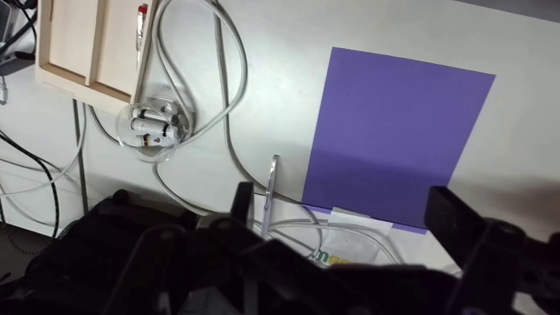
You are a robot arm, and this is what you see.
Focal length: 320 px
Q: The table located at column 280, row 109 vs the spot at column 512, row 246, which is nearer the lens?
A: The spot at column 512, row 246 is closer.
Q: How much is the distance from the wooden tray located at column 87, row 82 to the table located at column 280, row 109 in millimetres?
A: It comes to 369 millimeters.
Q: Tell me the distance from the viewpoint to the wooden tray located at column 87, row 82. Answer in millimetres.
A: 611 millimeters from the camera.
Q: Which has more distance from the camera: the spot at column 32, row 151 or the spot at column 410, row 99?
A: The spot at column 32, row 151 is further away.
Q: The spot at column 447, row 124 and the spot at column 32, row 151: distance in millimetres?
A: Somewhere around 883 millimeters.
